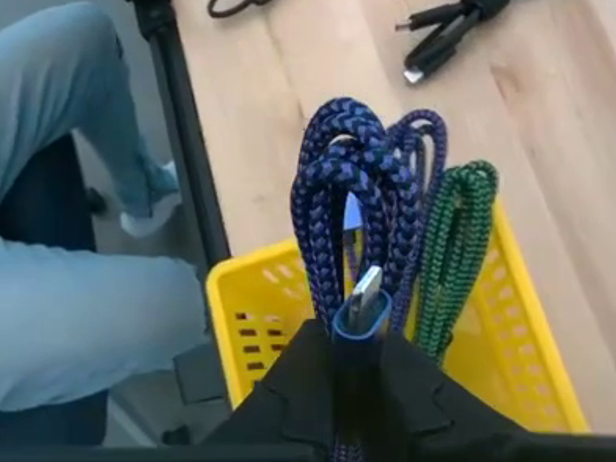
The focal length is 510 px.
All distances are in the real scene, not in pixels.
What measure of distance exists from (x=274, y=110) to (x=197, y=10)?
0.289 feet

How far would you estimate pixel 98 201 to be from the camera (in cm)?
129.0

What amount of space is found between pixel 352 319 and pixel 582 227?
179 millimetres

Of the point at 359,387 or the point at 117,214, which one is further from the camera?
the point at 117,214

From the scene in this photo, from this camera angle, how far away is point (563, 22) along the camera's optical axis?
0.247 meters

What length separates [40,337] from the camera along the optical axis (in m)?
0.583

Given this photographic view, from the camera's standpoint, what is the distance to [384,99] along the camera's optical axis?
0.263 meters

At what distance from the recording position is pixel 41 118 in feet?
2.371

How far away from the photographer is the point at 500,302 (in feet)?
0.640

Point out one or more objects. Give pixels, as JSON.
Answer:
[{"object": "yellow mesh basket", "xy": [520, 344]}]

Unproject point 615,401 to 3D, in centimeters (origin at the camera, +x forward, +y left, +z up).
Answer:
(20.6, -12.4, -6.9)

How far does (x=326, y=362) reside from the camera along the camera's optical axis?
82 millimetres

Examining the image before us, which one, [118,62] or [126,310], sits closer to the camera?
[126,310]

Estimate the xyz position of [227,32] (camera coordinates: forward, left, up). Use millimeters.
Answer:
(299, 47, 115)

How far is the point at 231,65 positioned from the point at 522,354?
21.3 centimetres

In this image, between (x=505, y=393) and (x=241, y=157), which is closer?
(x=505, y=393)

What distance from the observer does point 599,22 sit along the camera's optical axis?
243mm

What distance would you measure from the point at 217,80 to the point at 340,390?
240 millimetres
